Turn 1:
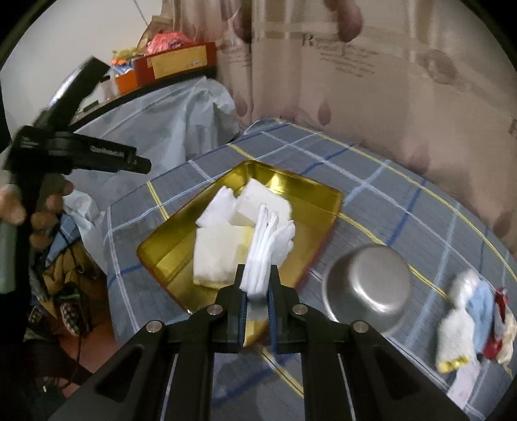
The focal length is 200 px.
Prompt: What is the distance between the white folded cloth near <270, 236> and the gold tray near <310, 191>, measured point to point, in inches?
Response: 8 in

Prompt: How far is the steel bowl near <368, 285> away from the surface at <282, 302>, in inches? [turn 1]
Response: 6 in

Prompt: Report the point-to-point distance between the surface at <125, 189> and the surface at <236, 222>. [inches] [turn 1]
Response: 29 in

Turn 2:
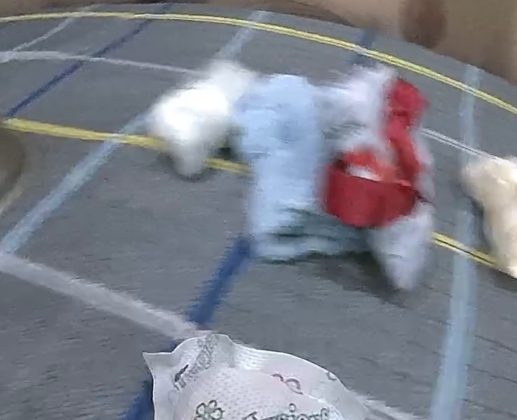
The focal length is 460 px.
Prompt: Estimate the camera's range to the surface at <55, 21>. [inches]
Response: 18 in

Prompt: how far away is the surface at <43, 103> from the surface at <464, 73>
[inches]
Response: 14 in

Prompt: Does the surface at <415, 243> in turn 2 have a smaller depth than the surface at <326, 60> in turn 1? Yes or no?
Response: yes

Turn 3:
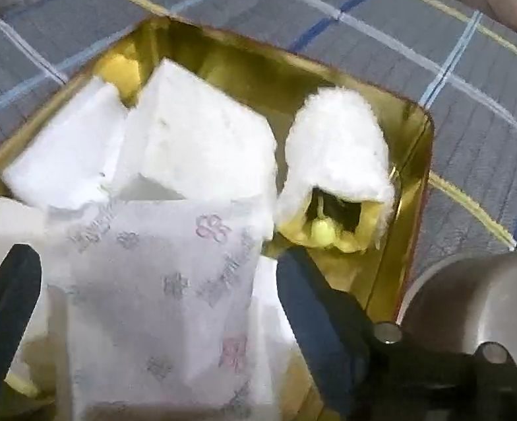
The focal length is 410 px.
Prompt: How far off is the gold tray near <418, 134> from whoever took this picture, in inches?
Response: 8 in

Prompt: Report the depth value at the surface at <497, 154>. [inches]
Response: 10 in

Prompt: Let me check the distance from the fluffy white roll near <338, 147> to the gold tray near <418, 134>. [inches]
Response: 2 in

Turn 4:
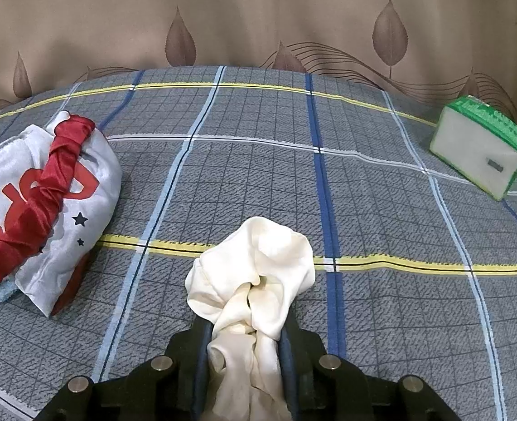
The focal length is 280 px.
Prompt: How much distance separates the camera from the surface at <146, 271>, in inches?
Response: 5 in

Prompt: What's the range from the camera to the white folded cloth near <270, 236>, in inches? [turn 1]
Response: 5 in

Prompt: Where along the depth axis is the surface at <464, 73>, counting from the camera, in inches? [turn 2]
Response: 16 in

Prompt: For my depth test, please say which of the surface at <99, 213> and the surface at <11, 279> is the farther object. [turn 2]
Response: the surface at <99, 213>

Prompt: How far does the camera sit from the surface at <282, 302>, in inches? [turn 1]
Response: 3 in

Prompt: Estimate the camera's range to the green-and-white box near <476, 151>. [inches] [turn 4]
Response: 8 in

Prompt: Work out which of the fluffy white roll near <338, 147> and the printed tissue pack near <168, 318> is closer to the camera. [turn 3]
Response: the printed tissue pack

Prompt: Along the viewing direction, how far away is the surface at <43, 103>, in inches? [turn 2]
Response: 12 in

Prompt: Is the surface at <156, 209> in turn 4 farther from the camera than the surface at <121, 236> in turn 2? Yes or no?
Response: no

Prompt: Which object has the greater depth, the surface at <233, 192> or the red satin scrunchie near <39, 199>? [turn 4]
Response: the surface at <233, 192>

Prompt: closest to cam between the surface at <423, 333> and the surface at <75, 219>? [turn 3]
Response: the surface at <75, 219>

